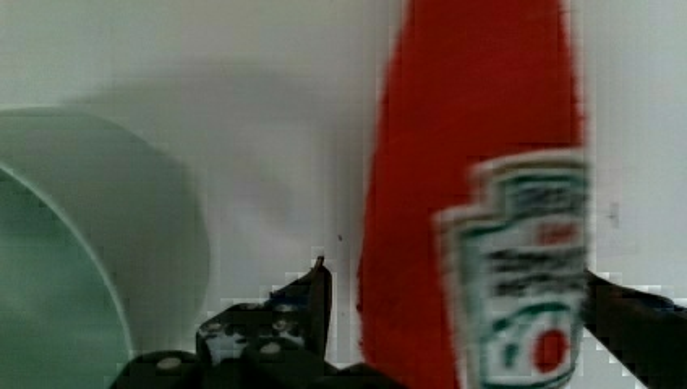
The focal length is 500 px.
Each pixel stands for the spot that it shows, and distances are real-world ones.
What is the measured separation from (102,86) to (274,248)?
8.8cm

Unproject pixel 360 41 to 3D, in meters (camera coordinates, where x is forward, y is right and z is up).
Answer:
(0.189, 0.004, 0.055)

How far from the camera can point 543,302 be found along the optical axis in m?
0.149

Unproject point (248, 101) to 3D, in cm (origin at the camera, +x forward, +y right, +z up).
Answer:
(19.0, -3.8, 3.3)

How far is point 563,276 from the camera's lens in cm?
14.9

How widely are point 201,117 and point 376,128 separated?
6.7 centimetres

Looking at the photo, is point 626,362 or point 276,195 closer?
point 626,362

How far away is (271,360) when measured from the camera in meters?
0.098

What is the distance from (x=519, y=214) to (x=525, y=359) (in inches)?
1.69

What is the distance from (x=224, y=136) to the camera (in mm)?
191

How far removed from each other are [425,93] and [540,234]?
0.184ft

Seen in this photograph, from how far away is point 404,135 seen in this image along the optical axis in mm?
165

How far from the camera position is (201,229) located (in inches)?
7.76

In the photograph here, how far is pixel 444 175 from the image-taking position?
0.514ft

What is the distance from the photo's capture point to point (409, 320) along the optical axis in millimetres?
162

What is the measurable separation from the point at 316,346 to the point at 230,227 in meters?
0.089

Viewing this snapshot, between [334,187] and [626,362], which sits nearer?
[626,362]

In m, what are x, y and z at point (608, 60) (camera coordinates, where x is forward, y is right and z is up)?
(0.184, 0.094, 0.046)

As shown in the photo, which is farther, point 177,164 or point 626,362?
point 177,164

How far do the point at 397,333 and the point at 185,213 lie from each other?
91mm

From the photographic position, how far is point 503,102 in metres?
0.153
